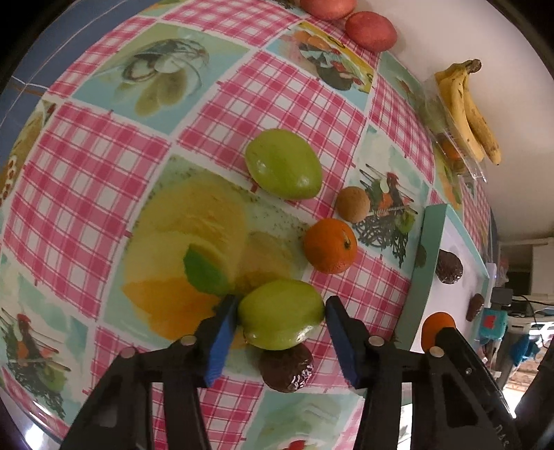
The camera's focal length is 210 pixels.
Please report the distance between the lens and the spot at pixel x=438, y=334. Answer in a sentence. It's 11.0 cm away.
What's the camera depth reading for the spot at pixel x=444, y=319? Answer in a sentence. It's 11.7 cm away.
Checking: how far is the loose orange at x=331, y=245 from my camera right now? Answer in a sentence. I'd estimate 12.4 cm.
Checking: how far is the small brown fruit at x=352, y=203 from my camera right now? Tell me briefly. 14.2 cm.
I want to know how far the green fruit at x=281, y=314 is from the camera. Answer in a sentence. It's roughly 10.4 cm from the lens.
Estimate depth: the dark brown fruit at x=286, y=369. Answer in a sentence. It's about 11.4 cm away.
